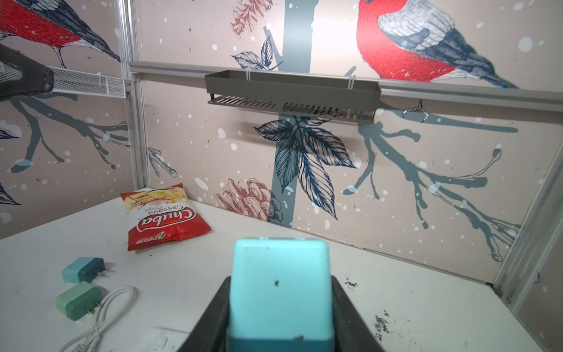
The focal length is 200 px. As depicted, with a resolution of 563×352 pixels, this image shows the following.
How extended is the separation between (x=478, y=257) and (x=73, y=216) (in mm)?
1112

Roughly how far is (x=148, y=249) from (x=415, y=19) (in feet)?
2.657

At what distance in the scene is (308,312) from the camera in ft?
0.240

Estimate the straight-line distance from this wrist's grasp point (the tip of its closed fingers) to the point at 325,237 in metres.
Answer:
0.582

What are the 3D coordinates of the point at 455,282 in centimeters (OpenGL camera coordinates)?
(43.1, -25.5, -48.7)

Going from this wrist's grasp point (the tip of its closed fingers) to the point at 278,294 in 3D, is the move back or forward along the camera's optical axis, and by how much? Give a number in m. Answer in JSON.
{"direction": "back", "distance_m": 0.020}

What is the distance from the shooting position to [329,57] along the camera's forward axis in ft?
1.754

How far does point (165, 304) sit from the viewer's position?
0.355 metres

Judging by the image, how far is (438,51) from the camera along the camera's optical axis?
457 millimetres

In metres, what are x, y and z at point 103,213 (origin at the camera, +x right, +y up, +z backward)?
(-0.526, -0.113, -0.584)

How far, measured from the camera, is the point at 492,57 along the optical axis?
0.428 metres

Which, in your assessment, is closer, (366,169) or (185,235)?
(185,235)

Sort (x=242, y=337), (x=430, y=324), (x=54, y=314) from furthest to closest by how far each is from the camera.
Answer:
(x=430, y=324), (x=54, y=314), (x=242, y=337)

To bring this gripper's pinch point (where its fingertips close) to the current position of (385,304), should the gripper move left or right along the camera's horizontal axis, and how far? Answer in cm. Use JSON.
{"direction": "right", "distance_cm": 21.8}

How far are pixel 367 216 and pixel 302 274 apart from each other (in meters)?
0.580

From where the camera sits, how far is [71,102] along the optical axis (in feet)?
1.909

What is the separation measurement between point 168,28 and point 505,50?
0.897 meters

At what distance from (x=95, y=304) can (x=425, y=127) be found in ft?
2.513

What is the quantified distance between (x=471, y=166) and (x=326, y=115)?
1.269 feet

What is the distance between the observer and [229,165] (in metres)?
0.701

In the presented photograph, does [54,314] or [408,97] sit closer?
[54,314]

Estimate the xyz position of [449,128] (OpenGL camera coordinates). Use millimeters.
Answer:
(412, 101, -482)

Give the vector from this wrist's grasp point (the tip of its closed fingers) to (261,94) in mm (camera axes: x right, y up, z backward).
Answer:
(-41, 212, -345)

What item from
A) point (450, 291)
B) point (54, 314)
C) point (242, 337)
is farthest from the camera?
point (450, 291)

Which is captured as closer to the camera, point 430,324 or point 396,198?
point 430,324

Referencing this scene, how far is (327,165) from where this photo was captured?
0.599 metres

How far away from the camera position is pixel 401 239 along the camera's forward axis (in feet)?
1.879
